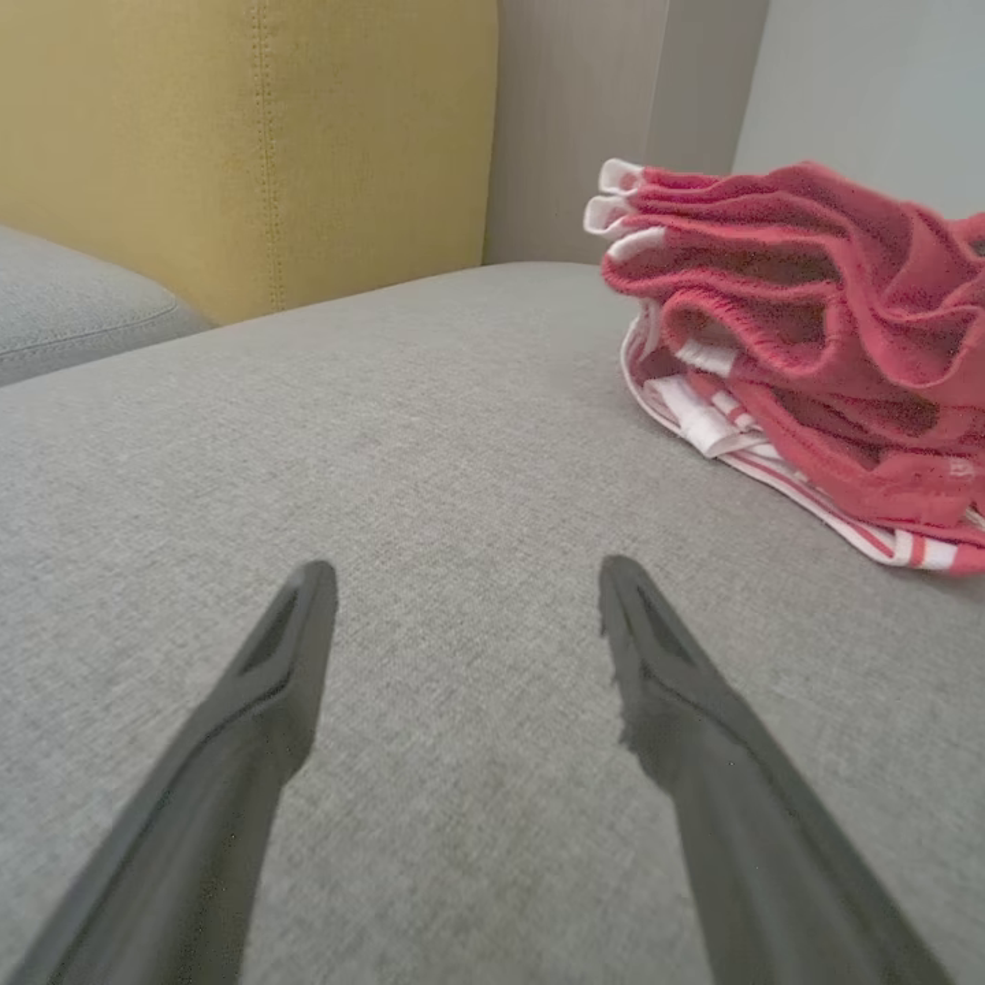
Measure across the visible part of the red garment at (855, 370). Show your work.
True size: about 9.9 cm
Edges: (816, 516), (901, 201)
Size in the image = sqrt((901 - 816)^2 + (516 - 201)^2) = 326 px
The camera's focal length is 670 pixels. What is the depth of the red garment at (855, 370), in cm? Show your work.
Distance from the camera = focal length * true size / size in the image = 670 * 9.9 / 326 = 20.3 cm
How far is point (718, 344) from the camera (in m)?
0.241
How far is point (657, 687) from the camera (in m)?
0.077
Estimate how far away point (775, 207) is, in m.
0.218
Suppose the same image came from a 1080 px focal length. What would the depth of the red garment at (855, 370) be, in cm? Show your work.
Distance from the camera = focal length * true size / size in the image = 1080 * 9.9 / 326 = 32.8 cm
